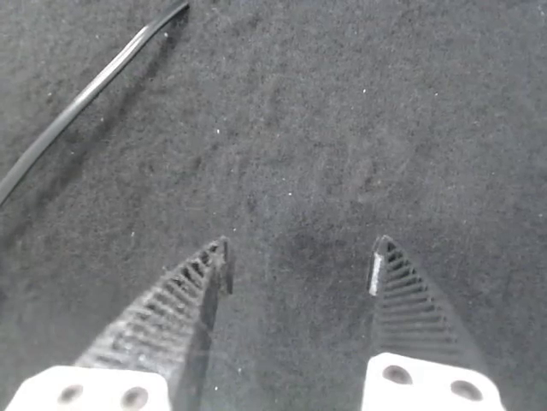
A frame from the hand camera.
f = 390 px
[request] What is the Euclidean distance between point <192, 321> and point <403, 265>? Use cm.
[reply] About 6.0 centimetres
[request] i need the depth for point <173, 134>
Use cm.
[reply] About 15.6 centimetres
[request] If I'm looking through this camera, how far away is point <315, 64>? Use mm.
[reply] About 151 millimetres
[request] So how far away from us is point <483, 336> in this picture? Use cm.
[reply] About 13.6 centimetres
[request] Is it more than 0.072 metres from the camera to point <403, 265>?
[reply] Yes
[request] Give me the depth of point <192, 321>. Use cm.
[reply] About 9.2 centimetres
